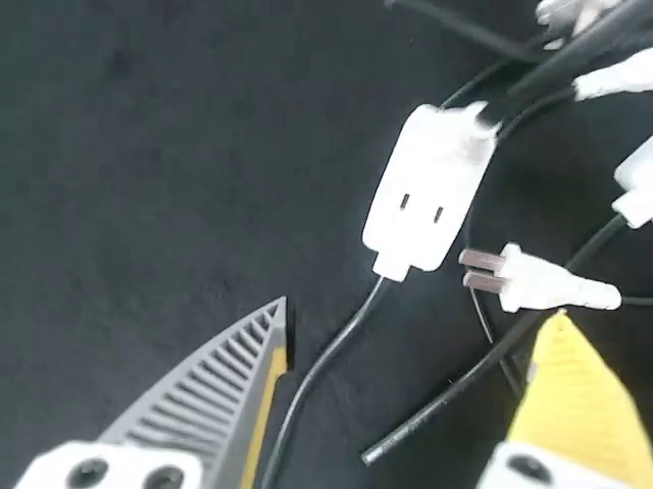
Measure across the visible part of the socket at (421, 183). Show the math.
Actual span ~ 3.0 cm
Endpoints: (385, 168), (470, 204)
Span in pixels = sqrt((470 - 385)**2 + (204 - 168)**2) = 92 px
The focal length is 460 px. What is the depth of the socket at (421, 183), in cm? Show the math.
Distance from the camera = focal length * actual span / span in pixels = 460 * 3.0 / 92 = 15.0 cm
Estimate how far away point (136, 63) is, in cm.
18.1
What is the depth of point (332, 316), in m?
0.180
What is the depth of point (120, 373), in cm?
18.8
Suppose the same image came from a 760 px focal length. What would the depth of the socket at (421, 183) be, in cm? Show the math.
Distance from the camera = focal length * actual span / span in pixels = 760 * 3.0 / 92 = 24.8 cm
